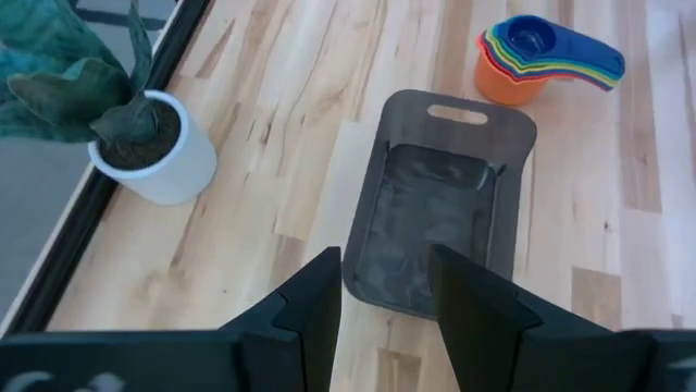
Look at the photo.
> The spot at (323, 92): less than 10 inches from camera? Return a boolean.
false
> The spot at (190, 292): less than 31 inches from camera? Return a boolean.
true
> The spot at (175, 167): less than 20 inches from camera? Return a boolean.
true
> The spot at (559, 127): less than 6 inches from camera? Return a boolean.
false
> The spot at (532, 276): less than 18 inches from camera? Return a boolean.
true
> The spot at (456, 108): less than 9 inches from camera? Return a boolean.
false
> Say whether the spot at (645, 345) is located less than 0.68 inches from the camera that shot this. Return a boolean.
false
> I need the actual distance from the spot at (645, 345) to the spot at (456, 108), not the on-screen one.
13.1 inches
